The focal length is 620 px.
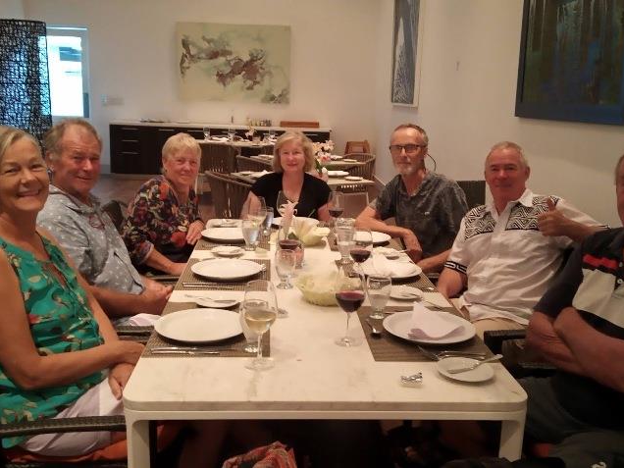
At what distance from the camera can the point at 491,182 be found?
2639 millimetres

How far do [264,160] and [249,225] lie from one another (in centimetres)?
424

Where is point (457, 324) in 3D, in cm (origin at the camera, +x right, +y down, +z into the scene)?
(41, 25, 173)

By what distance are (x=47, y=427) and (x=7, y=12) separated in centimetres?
1014

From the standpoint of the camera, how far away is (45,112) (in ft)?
24.7

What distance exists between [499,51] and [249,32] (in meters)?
7.05

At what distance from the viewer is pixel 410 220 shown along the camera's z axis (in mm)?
3433

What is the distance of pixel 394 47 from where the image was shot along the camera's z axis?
8.96 m

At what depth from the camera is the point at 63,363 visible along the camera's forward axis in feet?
5.18

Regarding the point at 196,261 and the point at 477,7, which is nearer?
the point at 196,261

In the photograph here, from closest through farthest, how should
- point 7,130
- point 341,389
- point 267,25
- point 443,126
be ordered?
1. point 341,389
2. point 7,130
3. point 443,126
4. point 267,25

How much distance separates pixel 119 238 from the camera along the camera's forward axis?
8.28ft

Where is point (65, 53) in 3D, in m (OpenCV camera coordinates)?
(-4.24, -3.11, 10.67)

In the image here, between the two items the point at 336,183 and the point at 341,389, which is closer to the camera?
the point at 341,389

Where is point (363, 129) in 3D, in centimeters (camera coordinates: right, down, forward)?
(91, -186, 1097)

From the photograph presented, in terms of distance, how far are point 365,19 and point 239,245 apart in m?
8.72

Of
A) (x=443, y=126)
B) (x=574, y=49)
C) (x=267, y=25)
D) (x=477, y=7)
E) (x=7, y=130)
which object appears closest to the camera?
(x=7, y=130)

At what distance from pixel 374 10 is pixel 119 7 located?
430cm

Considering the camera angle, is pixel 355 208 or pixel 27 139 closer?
pixel 27 139

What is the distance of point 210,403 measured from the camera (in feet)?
4.28

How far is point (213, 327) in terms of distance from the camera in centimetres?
170

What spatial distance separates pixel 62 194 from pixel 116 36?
9.13 meters

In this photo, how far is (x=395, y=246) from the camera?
301cm
